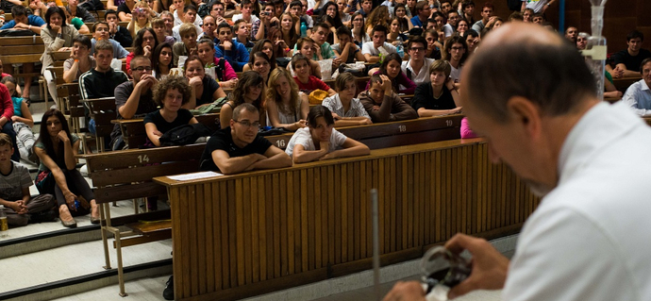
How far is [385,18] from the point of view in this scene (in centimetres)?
1027

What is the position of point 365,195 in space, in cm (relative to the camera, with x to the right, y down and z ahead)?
(27, 30, 501)

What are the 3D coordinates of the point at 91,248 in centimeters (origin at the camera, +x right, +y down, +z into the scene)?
(-168, 71, 541)

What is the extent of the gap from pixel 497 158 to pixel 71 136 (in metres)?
5.63

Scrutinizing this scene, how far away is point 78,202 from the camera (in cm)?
582

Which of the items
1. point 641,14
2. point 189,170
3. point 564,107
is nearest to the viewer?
point 564,107

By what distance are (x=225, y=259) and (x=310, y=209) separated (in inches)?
25.1

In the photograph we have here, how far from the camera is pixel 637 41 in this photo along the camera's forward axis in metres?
8.76

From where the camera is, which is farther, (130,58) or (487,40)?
(130,58)

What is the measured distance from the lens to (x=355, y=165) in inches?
194

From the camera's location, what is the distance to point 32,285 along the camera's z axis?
4.70 metres

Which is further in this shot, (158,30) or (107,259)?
(158,30)

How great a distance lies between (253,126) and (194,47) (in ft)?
11.5

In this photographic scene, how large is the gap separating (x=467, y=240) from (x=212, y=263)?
337cm

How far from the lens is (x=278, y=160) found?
4614 millimetres

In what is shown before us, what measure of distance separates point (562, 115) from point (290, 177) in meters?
3.76

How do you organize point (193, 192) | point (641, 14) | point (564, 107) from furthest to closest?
1. point (641, 14)
2. point (193, 192)
3. point (564, 107)

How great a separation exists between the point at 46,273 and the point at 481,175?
3.12m

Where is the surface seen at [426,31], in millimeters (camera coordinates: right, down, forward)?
(1272, -1490, 9437)

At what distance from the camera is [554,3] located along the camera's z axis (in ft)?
40.8

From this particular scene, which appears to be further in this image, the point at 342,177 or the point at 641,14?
the point at 641,14

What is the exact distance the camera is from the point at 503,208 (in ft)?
19.0

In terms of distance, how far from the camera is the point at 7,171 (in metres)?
5.68
